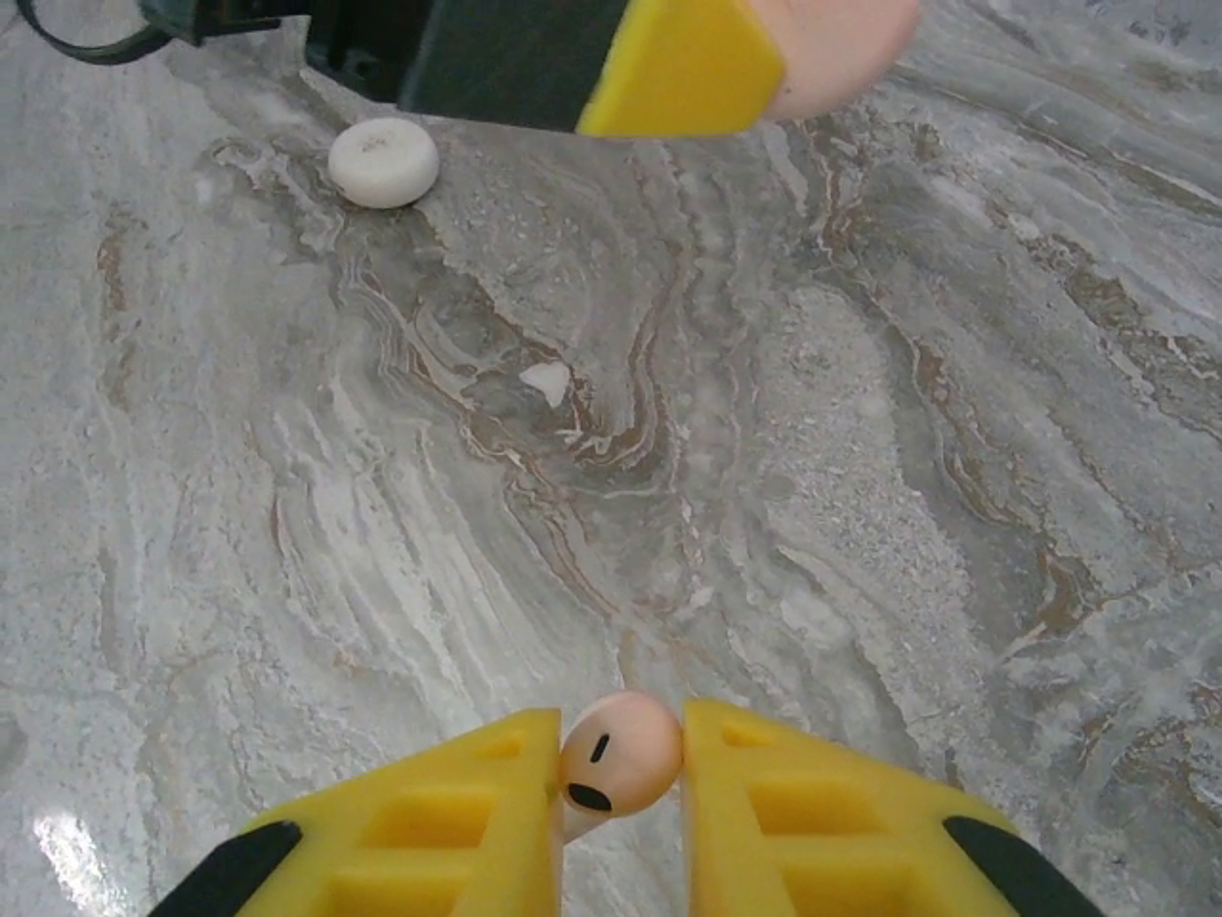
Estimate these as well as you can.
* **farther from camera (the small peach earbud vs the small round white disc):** the small round white disc
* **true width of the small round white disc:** 0.050 metres
